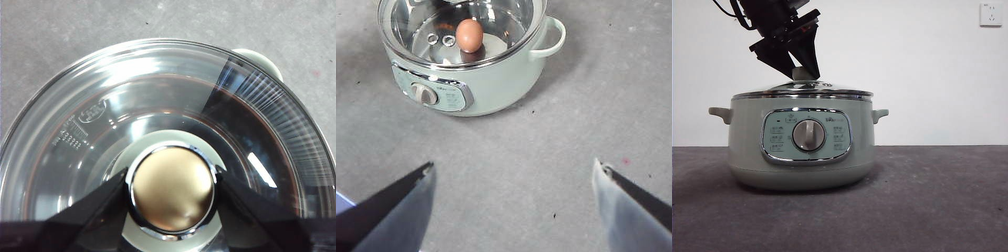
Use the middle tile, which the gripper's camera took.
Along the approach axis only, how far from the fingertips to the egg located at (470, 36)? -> 40.3cm
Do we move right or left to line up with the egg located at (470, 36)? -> left
